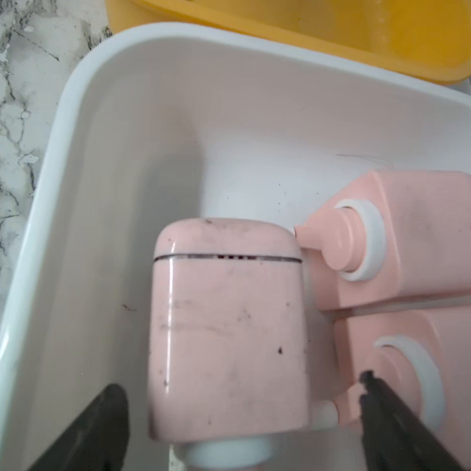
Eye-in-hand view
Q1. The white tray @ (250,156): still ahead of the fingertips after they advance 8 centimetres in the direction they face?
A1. yes

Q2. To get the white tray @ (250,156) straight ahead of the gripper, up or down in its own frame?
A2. up

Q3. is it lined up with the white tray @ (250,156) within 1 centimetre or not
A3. no

